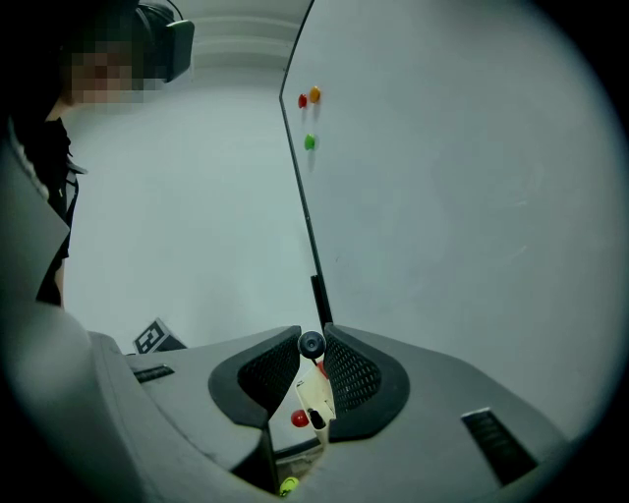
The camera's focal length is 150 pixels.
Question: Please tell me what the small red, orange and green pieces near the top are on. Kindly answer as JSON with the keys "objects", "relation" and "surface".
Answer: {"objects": "small red, orange and green pieces", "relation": "on", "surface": "large white board"}

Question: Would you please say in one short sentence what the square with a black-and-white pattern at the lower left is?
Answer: It is a printed fiducial tag.

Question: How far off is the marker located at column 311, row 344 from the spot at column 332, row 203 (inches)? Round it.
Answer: 7

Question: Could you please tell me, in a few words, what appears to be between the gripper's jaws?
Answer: A dark, round-ended object

